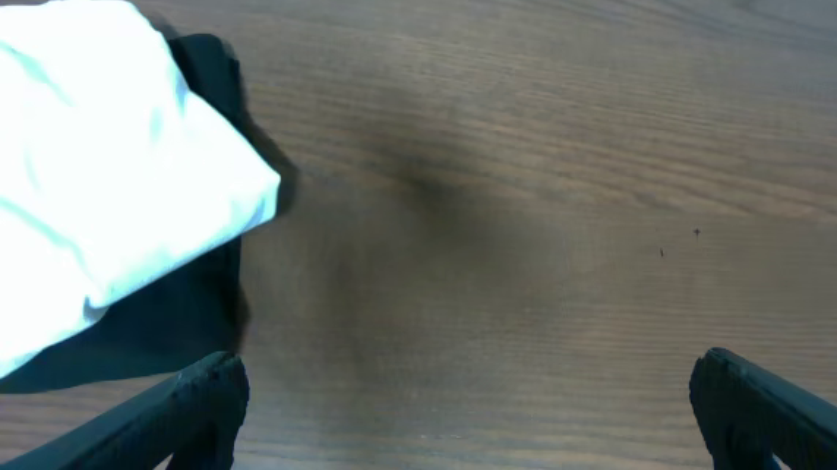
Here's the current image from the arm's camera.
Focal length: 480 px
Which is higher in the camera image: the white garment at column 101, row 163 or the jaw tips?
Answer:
The white garment at column 101, row 163 is higher in the camera image.
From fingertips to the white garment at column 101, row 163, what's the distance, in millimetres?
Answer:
The fingertips are 221 mm from the white garment at column 101, row 163.
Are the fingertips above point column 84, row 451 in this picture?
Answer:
Yes.
